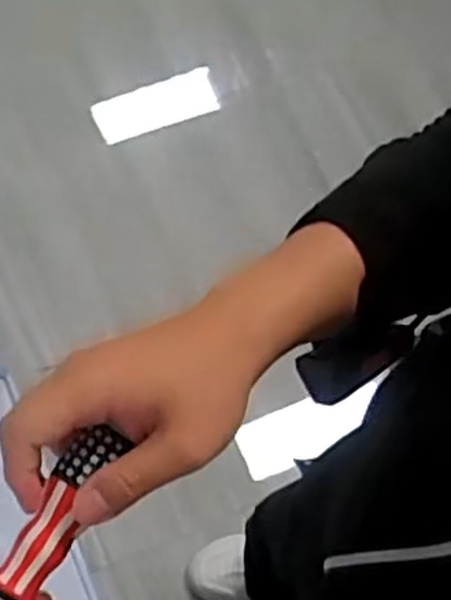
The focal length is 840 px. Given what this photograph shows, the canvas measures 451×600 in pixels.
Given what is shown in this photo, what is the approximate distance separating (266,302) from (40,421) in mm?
130

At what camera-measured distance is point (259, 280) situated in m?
0.447

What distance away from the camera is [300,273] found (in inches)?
17.44

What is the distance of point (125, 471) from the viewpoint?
390 millimetres

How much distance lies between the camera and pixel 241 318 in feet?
1.411

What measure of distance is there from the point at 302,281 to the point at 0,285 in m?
1.606

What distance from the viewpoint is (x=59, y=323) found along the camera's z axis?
204.0 cm

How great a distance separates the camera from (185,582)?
1489 millimetres

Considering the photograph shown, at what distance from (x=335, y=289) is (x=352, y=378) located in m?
0.079

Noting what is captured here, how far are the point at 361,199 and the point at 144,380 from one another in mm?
177

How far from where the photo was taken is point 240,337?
0.422 meters

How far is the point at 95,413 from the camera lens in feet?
1.265

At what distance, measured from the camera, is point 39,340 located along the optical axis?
1997 millimetres

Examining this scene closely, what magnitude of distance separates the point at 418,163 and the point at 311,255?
94 mm

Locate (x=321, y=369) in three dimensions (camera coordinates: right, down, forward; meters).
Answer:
(0.056, 0.041, 0.499)

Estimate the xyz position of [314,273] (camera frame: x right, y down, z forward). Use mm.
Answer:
(45, -13, 443)

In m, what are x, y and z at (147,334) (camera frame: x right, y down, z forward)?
(-0.039, 0.018, 0.423)

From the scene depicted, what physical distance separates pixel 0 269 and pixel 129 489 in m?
1.621
